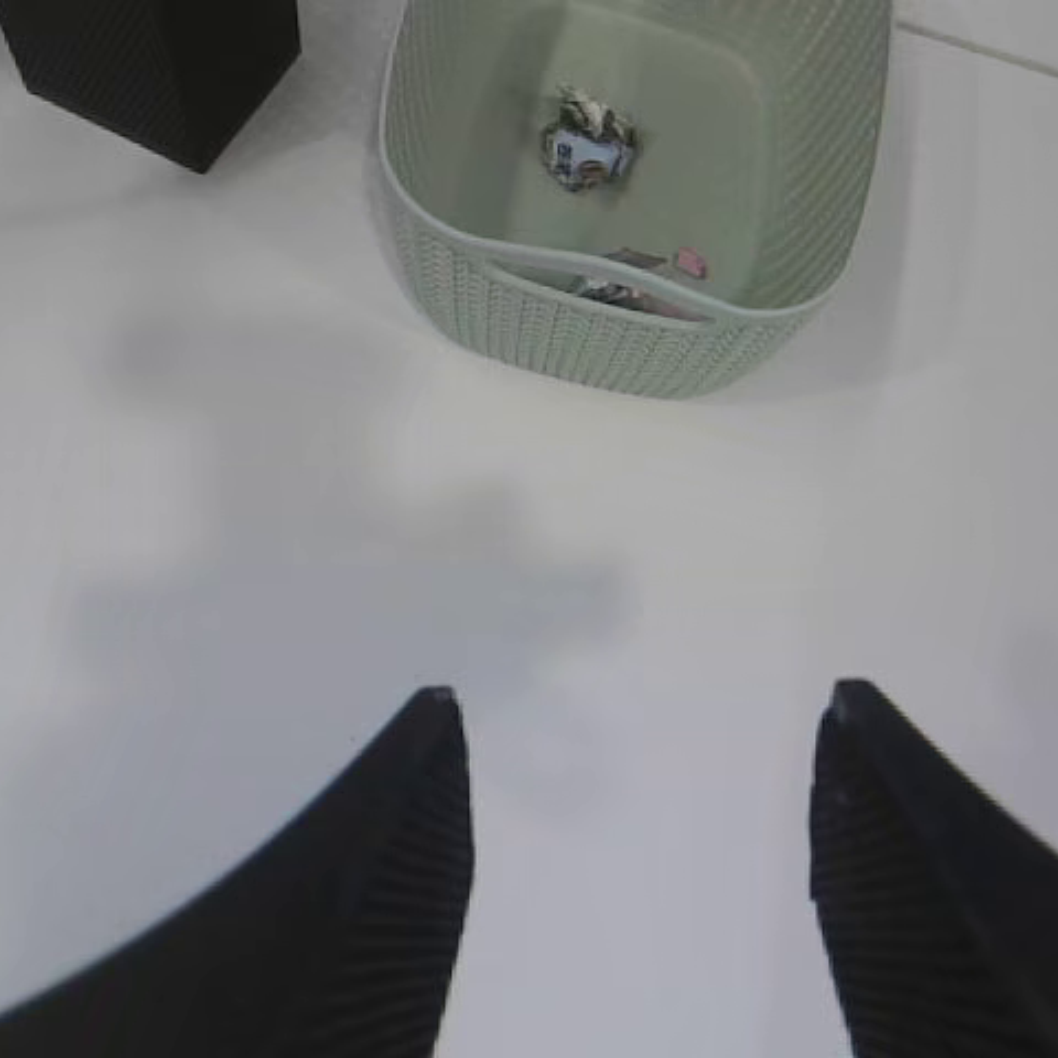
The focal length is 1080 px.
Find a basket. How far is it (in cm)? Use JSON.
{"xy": [754, 98], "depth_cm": 46.3}
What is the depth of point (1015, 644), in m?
0.395
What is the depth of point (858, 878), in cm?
10.2
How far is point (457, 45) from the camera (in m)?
0.407
